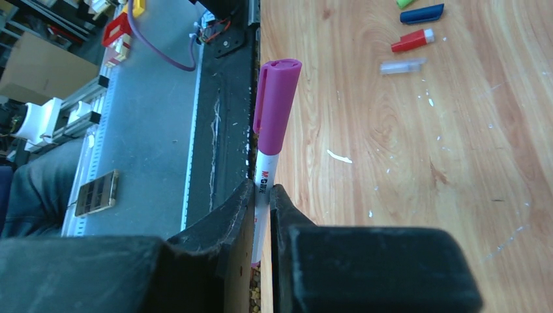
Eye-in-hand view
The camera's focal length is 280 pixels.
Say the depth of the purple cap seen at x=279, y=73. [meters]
Around 0.099 meters.
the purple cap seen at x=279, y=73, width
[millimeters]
Around 14 millimeters.
